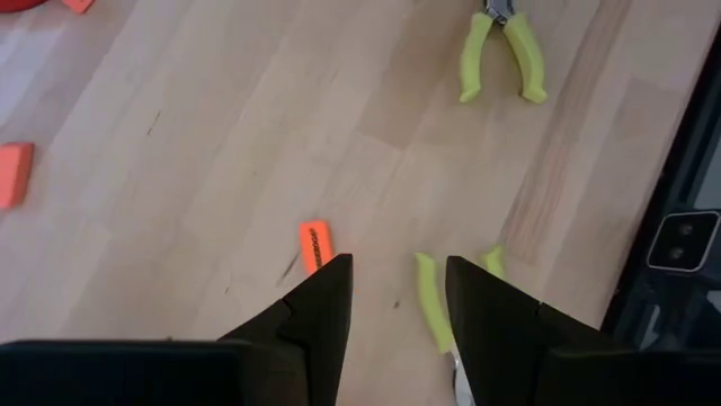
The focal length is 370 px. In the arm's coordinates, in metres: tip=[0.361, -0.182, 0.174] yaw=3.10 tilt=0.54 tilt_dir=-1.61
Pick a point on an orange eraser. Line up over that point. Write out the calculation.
Orange eraser: pixel (16, 152)
Going straight down, the gripper lands at: (378, 274)
Error right in the image: about -0.303 m
Error up in the image: about 0.100 m
Image right, in the arm's axes = (cos(yaw), sin(yaw)) = (cos(3.10), sin(3.10)) = (-0.999, 0.042)
Image up, in the arm's axes = (-sin(yaw), cos(yaw)) = (-0.042, -0.999)
Move = error right * image right + error up * image up = -0.303 * (-0.999, 0.042) + 0.100 * (-0.042, -0.999) = (0.298, -0.113) m
New position = tip + move = (0.361, -0.182) + (0.298, -0.113) = (0.659, -0.295) m
Length of the move = sqrt(0.298^2 + (-0.113)^2) = 0.319 m
Lined up already (within 0.02 m)? 0.319 >= 0.02, so no
